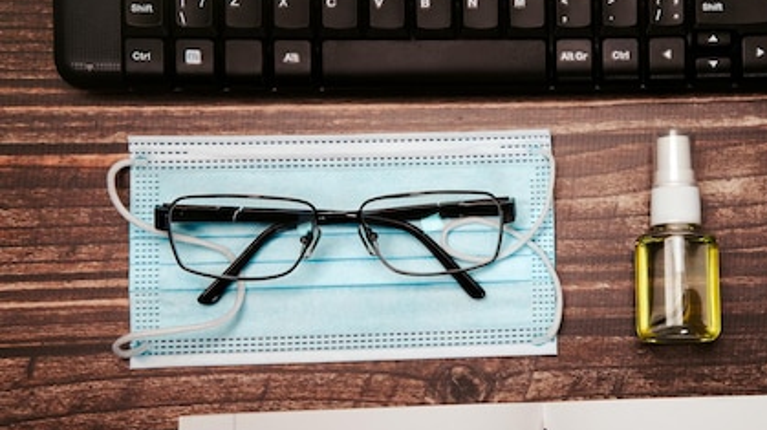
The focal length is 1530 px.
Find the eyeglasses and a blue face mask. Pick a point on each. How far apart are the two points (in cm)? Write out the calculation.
Eyeglasses: at (299, 235), depth ≈ 62.8 cm
Blue face mask: at (339, 257), depth ≈ 62.8 cm
Difference across the image ≈ 1.9 cm
Depth difference = 62.8 - 62.8 = 0.0 cm
Distance = √(difference across the image² + depth difference²) = √(1.9² + 0.0²) = 1.9 cm
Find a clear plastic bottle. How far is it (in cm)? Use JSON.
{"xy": [676, 255], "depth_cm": 62.3}
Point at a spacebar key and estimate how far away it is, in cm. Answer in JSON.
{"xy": [436, 63], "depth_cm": 61.4}
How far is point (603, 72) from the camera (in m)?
0.615
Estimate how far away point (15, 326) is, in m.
0.622
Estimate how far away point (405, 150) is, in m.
0.633
